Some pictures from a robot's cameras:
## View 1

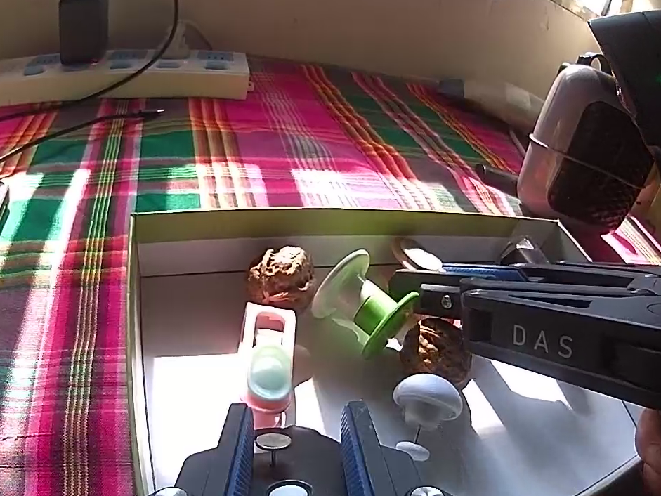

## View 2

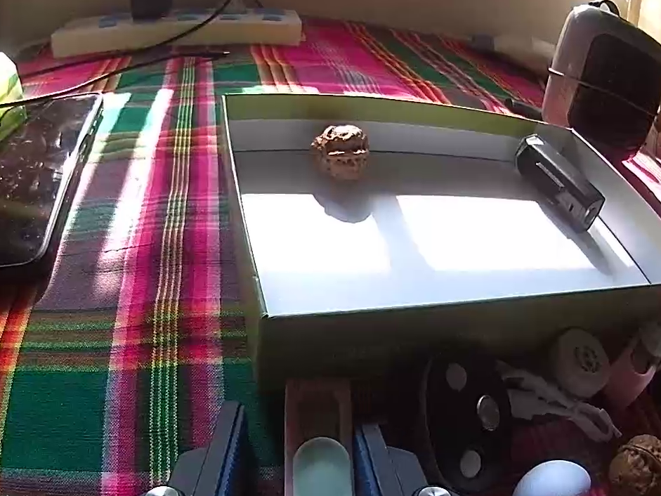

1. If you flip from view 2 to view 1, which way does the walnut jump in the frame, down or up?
down
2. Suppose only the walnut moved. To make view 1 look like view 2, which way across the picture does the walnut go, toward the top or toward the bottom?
toward the top
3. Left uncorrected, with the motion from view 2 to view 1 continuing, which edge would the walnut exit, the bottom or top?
bottom
